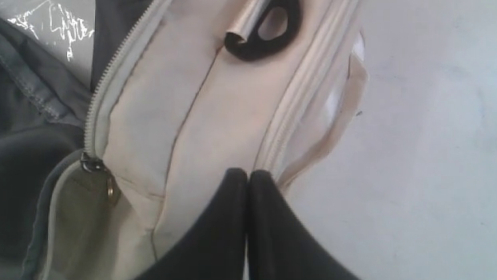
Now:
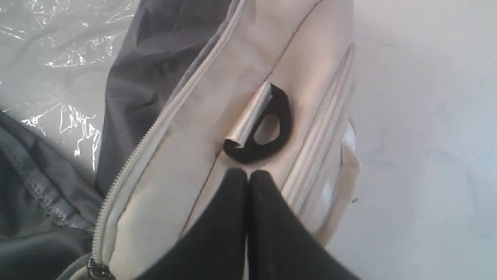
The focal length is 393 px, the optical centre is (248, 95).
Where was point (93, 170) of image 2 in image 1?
[89, 73]
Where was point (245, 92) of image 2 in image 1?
out of view
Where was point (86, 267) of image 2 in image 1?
[80, 161]
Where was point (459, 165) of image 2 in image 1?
[471, 79]
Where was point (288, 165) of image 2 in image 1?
[295, 61]
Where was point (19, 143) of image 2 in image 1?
[6, 41]
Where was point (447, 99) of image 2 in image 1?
[465, 11]
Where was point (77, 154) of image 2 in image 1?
[70, 55]
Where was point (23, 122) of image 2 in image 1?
[10, 20]
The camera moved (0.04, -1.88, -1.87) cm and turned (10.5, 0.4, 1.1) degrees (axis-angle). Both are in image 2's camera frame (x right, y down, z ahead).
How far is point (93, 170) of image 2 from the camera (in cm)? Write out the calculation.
Match in image 1: (89, 73)
Lens distortion: small
Without the rotation = (89, 73) rotated by (-10.5, -0.4, -1.1) degrees = (85, 148)
Disparity in y = 148 - 170 = -22 px
Pixels from centre = 148 - 95 = 53 px
Depth = (focal length * move down - pixels from centre * move ahead) / disparity = (393 * (-1.88) - 53 * (-1.87)) / (-22) = (-738.84 - (-99.11)) / (-22) = -639.73 / (-22) = 29.1 cm
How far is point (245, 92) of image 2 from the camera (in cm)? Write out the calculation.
Match in image 1: out of view, so can't triangulate
Depth ~ 23.4 cm
